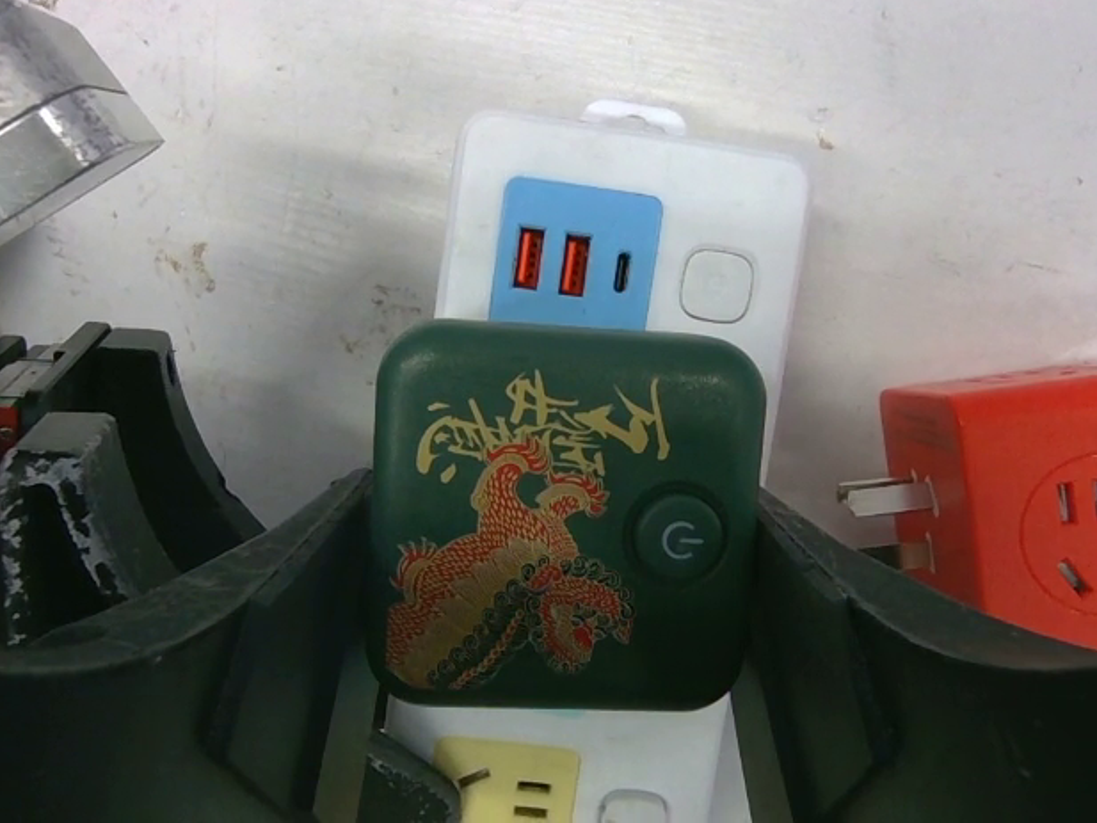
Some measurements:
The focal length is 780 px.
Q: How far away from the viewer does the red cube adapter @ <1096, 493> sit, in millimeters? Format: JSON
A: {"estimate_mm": 146}
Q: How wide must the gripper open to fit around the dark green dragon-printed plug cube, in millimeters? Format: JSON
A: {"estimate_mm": 54}
